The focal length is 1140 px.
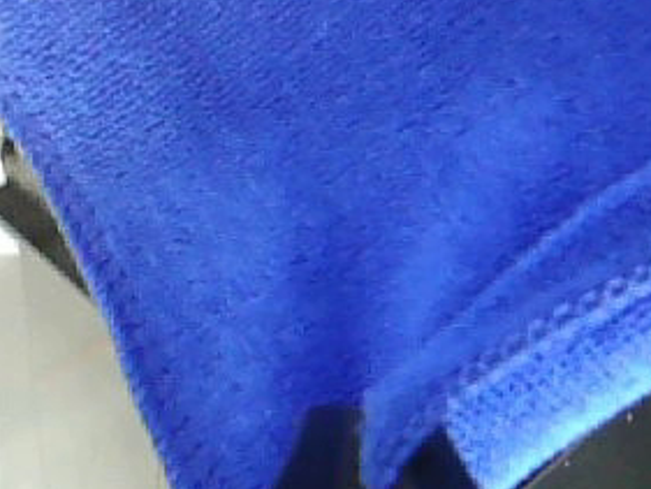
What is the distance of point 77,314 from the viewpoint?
100.0 cm

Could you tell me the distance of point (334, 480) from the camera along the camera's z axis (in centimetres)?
10.0

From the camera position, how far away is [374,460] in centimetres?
10.3

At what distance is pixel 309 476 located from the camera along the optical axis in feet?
0.331
